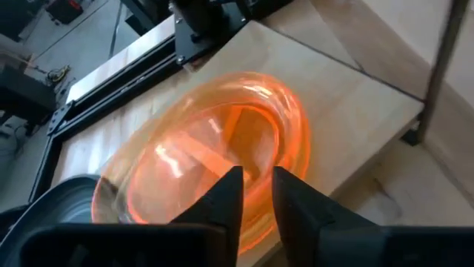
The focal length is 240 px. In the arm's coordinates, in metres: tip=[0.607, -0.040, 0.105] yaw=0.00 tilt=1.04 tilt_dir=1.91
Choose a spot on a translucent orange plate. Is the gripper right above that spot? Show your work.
Translucent orange plate: at (235, 122)
Going straight down, the gripper lands at: (317, 224)
Gap right in the image ~ -0.035 m
Gap up in the image ~ 0.068 m
Image right, in the arm's axes = (cos(yaw), sin(yaw)) = (cos(0.00), sin(0.00)) = (1.000, 0.000)
Image up, in the arm's axes = (-sin(yaw), cos(yaw)) = (0.000, 1.000)
Move = gap right * image right + gap up * image up = -0.035 * (1.000, 0.000) + 0.068 * (0.000, 1.000) = (-0.035, 0.068) m
Goal = tip + move = (0.607, -0.040) + (-0.035, 0.068) = (0.572, 0.028) m
Length of the move = sqrt((-0.035)**2 + 0.068**2) = 0.076 m
Lined up (within 0.02 m)? 0.076 >= 0.02, so no
